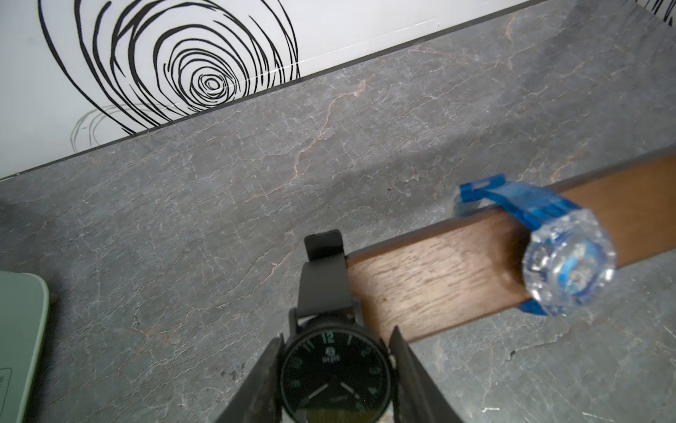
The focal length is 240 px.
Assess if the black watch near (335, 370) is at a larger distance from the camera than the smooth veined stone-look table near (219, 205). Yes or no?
No.

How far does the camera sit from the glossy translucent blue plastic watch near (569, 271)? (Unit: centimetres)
10.0

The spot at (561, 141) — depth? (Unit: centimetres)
31.2

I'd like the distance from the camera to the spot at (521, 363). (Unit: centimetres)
22.4

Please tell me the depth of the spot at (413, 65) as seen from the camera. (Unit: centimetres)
38.7

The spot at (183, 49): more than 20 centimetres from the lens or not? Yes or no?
Yes.

